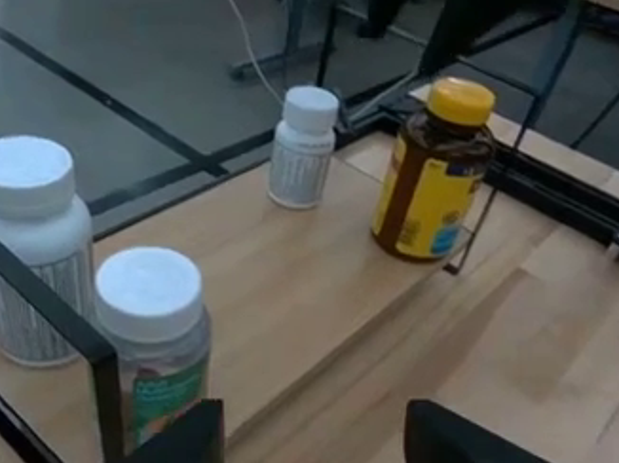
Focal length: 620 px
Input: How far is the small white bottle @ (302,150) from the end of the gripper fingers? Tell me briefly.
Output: roughly 43.2 centimeters
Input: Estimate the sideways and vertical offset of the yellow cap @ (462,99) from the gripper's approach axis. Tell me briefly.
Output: You'd move 12.6 centimeters to the right and 5.8 centimeters up.
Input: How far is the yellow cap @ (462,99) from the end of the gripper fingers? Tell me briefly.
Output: roughly 38.8 centimeters
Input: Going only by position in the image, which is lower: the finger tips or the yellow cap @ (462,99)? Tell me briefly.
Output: In the image, the finger tips appear lower than the yellow cap @ (462,99).
